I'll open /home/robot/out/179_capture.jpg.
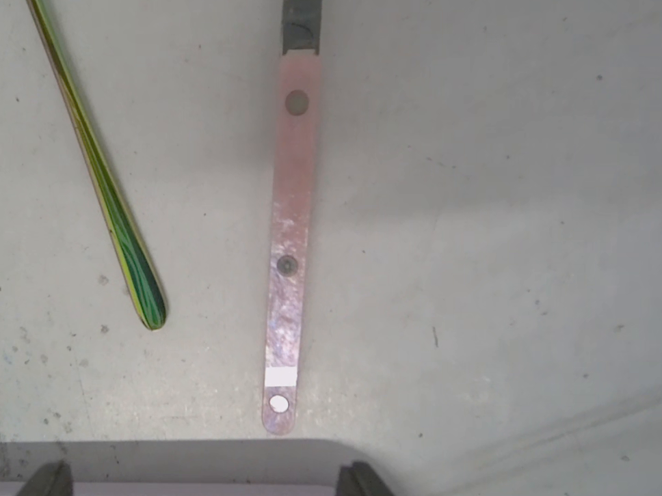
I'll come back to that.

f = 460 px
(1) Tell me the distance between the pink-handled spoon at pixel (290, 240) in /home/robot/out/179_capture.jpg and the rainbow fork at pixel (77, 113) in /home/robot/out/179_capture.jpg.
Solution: approx. 82 mm
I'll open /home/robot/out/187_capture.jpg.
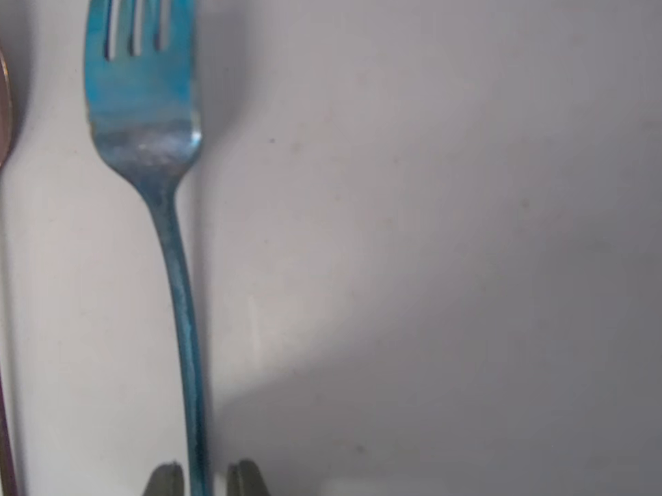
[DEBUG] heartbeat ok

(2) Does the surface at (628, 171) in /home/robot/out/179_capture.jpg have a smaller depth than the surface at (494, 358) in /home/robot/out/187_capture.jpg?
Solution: no
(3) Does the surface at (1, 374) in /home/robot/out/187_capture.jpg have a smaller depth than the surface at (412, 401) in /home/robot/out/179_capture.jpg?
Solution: yes
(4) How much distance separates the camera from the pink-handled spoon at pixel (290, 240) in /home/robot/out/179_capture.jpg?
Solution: approx. 149 mm
